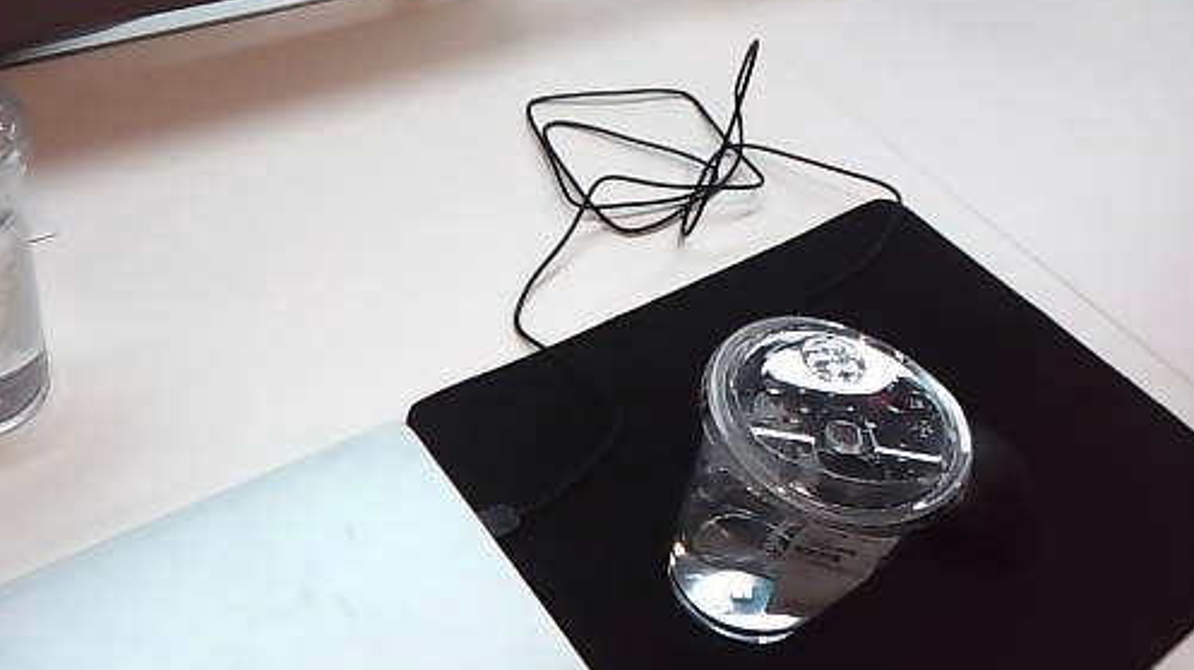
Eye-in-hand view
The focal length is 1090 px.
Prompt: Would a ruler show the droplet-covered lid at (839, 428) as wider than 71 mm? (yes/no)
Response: Yes.

